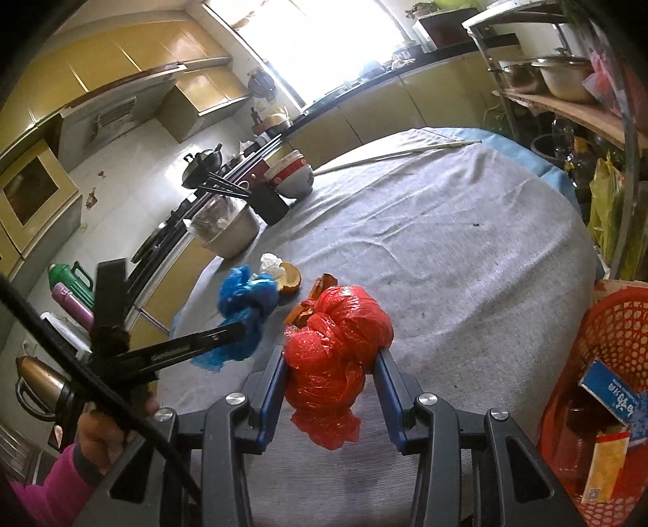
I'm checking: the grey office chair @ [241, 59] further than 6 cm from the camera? can't see any grey office chair
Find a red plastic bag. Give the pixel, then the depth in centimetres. [336, 336], 11.5 cm
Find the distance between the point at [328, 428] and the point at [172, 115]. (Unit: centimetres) 196.7
